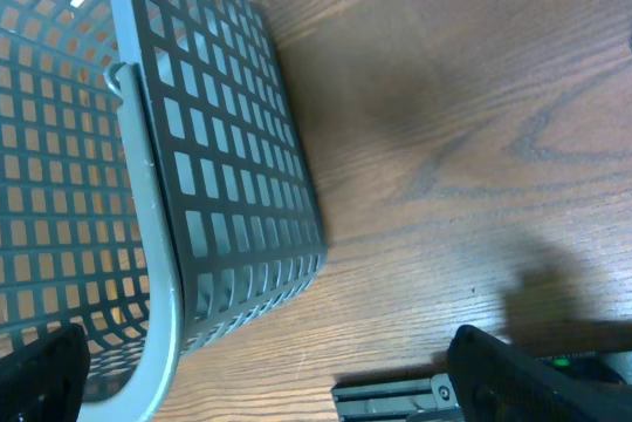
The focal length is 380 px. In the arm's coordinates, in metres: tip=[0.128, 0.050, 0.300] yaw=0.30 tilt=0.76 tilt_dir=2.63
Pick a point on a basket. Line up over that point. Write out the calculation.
Basket: at (125, 224)
Spot straight below the gripper: (445, 268)
Offset right in the picture ≈ -0.308 m
Offset up in the picture ≈ 0.042 m
Picture right, in the arm's axes = (cos(yaw), sin(yaw)) = (cos(0.30), sin(0.30)) = (0.955, 0.296)
Picture up, in the arm's axes = (-sin(yaw), cos(yaw)) = (-0.296, 0.955)
Move = offset right * picture right + offset up * picture up = -0.308 * (0.955, 0.296) + 0.042 * (-0.296, 0.955) = (-0.307, -0.051) m
Goal = tip + move = (0.128, 0.050) + (-0.307, -0.051) = (-0.179, -0.001) m
Distance to move = sqrt((-0.307)^2 + (-0.051)^2) = 0.311 m
Lined up already (within 0.02 m)? 0.311 >= 0.02, so no
